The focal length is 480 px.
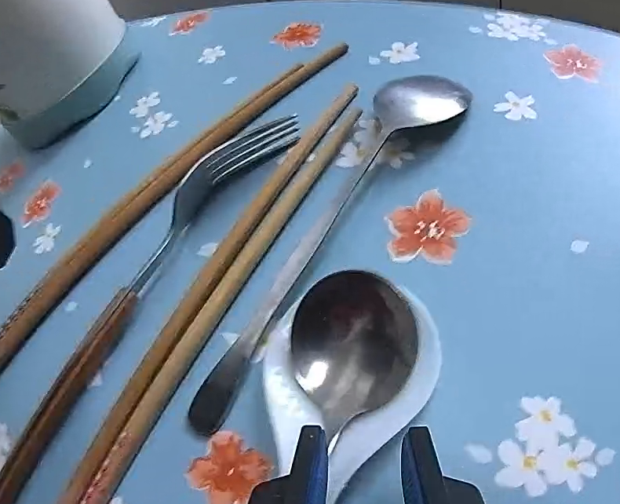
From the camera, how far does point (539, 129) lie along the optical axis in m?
0.181

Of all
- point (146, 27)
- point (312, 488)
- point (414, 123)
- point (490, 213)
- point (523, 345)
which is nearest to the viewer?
point (312, 488)

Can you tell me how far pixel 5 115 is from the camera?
0.844ft

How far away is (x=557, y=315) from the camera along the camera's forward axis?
0.140 m

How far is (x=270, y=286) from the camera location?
0.175 meters

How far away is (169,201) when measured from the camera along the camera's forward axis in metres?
0.213

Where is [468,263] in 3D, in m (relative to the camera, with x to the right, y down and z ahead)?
(0.054, 0.003, 0.158)

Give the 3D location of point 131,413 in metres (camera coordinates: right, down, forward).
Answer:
(-0.065, 0.055, 0.158)

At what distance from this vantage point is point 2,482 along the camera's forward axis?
0.508ft

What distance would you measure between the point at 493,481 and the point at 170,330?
0.393 feet

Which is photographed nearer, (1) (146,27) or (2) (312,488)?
(2) (312,488)

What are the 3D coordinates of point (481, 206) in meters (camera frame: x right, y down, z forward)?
(0.062, -0.018, 0.169)

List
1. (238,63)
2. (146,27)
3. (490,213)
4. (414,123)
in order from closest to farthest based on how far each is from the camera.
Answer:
1. (490,213)
2. (414,123)
3. (238,63)
4. (146,27)

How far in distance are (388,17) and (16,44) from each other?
0.210 metres

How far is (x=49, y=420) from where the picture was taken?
16.4 cm

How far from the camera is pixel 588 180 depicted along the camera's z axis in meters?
0.163

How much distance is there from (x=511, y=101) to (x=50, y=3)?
0.812ft

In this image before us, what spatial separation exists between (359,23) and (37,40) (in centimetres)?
18.3

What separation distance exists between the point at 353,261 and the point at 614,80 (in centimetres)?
15.6

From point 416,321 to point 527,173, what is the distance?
0.266ft

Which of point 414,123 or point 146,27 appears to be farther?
point 146,27

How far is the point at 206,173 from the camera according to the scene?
0.195m

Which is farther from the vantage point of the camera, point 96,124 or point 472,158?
point 96,124
